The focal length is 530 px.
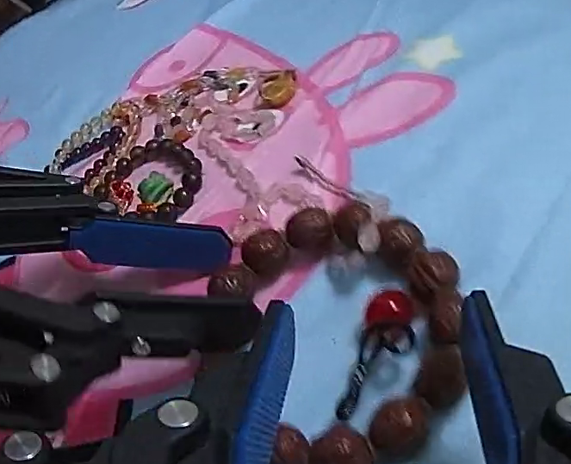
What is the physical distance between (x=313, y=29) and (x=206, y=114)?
0.083 meters

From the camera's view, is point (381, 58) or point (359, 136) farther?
point (381, 58)

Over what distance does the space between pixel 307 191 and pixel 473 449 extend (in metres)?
0.119

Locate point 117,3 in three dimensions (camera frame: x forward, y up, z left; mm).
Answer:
(469, 217, 171)

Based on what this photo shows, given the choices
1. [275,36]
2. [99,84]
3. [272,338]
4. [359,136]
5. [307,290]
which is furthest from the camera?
[99,84]

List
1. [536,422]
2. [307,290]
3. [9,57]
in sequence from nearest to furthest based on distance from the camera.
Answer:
[536,422]
[307,290]
[9,57]

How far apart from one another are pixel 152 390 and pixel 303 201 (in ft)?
0.301

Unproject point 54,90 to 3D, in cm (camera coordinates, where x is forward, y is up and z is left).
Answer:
(38.4, 10.6, 18.6)

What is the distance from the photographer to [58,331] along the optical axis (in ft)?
0.403

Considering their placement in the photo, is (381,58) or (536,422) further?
(381,58)

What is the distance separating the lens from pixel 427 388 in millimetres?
138

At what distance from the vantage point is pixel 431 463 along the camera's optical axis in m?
0.130

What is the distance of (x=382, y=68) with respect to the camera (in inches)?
9.65

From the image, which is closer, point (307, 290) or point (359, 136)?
point (307, 290)

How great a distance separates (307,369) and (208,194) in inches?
3.91

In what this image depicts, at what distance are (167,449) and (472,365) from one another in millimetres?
65

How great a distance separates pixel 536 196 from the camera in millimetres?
169

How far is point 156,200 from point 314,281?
0.096 meters

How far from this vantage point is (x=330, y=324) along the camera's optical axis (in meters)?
0.170

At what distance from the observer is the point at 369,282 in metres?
0.174

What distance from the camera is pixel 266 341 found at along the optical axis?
0.354ft

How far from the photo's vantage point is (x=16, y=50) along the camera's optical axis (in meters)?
0.504

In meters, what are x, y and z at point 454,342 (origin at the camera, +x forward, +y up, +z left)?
(0.145, -0.032, -0.047)
